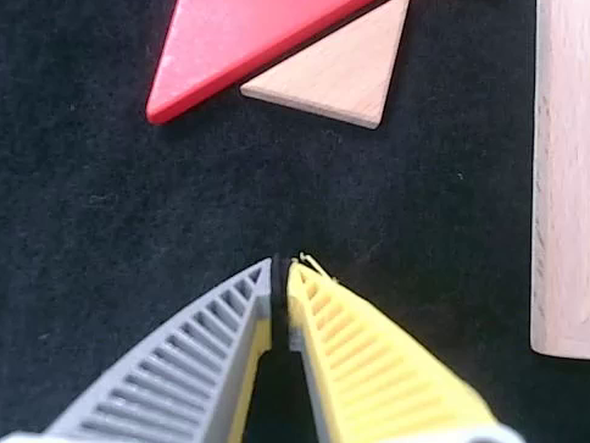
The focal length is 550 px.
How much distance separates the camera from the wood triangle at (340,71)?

The distance between the lens and the wood triangle at (340,71) is 12.9 centimeters.

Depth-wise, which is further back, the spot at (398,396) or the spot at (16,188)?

Of the two, the spot at (398,396) and the spot at (16,188), the farther is the spot at (16,188).

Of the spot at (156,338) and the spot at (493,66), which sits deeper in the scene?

Seen from the camera, of the spot at (156,338) and the spot at (493,66) the further one is the spot at (493,66).

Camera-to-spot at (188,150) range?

The spot at (188,150) is at a depth of 13.3 centimeters.

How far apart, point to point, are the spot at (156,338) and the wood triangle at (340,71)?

The actual distance between the spot at (156,338) and the wood triangle at (340,71) is close to 7.2 centimeters.

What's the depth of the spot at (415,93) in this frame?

The z-distance from the camera to the spot at (415,93) is 13.6 centimeters.

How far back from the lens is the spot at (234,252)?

The camera is separated from the spot at (234,252) by 13.2 centimeters.

